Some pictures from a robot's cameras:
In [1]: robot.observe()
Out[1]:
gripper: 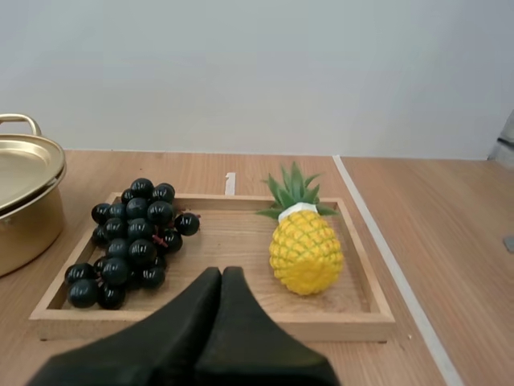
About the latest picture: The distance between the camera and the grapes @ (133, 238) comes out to 250 millimeters.
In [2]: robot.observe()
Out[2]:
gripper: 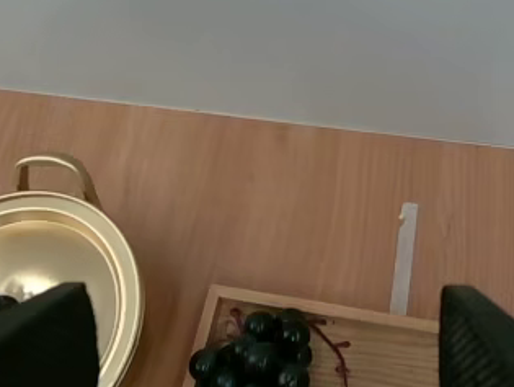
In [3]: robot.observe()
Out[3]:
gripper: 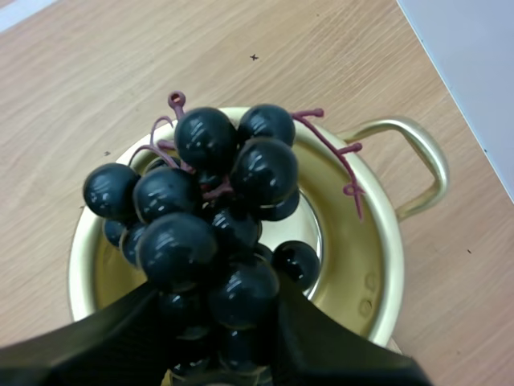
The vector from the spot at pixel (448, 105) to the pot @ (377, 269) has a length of 160 millimeters.
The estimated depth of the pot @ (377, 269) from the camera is 165 millimeters.
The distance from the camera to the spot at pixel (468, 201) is 246 millimeters.
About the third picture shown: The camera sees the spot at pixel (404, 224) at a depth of 240 millimeters.
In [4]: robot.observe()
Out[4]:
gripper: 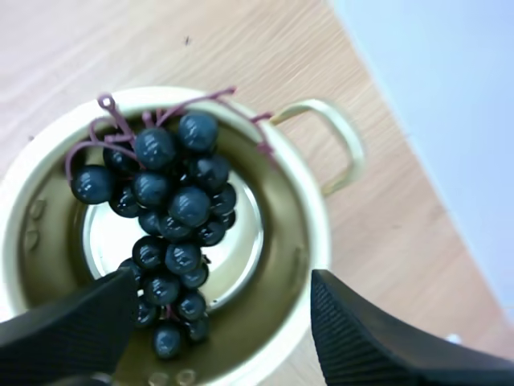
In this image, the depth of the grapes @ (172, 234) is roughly 160 millimeters.
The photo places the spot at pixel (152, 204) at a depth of 151 millimeters.
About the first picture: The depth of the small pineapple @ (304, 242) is 234 millimeters.
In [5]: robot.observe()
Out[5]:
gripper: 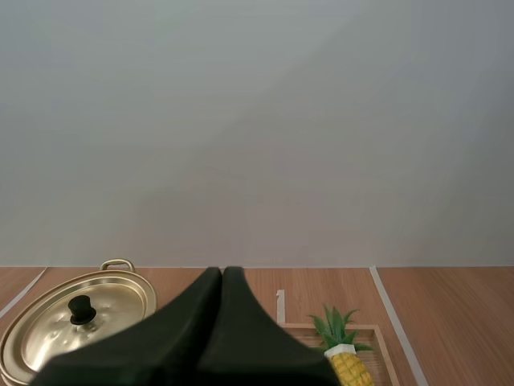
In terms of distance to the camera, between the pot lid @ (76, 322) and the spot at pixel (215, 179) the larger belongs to the spot at pixel (215, 179).
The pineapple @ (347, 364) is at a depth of 315 millimeters.
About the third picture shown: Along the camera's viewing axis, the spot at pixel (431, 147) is 142 millimeters out.
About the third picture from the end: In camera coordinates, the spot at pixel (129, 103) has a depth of 211 millimeters.
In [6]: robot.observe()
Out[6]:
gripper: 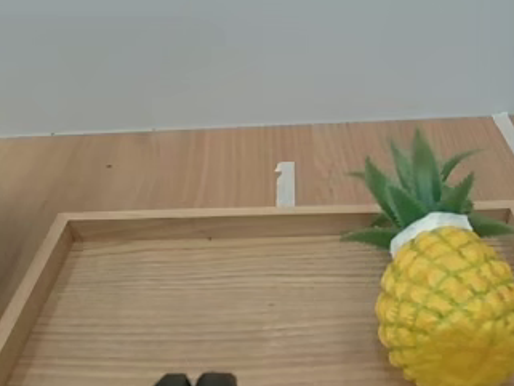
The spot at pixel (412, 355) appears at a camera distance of 229 millimeters.
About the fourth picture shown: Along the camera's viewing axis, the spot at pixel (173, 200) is 151 millimeters out.
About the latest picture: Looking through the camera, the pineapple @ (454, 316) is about 217 millimeters away.
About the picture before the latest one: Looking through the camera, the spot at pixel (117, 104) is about 462 millimeters away.
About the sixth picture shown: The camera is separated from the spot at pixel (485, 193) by 391 millimeters.
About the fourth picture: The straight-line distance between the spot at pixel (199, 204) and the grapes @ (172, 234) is 23 millimeters.
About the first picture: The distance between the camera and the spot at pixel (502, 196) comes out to 423 millimeters.
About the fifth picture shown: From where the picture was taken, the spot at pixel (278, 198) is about 515 millimeters away.
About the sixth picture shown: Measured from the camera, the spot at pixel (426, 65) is 461 millimeters away.
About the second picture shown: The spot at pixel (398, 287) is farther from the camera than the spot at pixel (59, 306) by 344 millimeters.
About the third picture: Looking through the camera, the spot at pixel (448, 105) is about 243 millimeters away.
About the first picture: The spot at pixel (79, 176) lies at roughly 417 millimeters from the camera.
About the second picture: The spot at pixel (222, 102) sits 524 millimeters from the camera.
